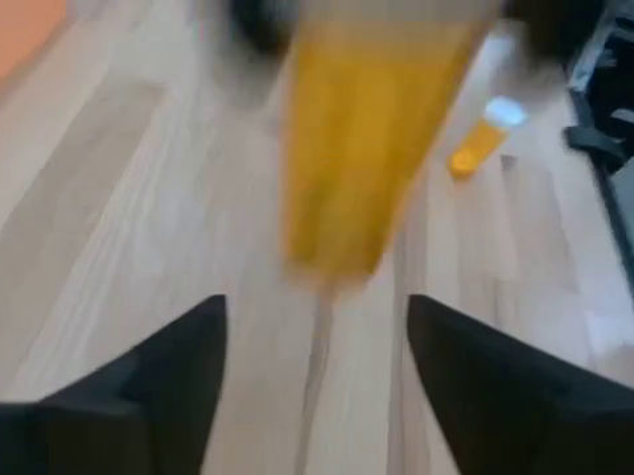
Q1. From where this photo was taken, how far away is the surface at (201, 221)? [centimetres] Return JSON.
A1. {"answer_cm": 26.5}

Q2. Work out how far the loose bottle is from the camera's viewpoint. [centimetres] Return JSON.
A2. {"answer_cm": 32.9}

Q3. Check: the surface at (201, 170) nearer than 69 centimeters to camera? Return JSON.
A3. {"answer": true}

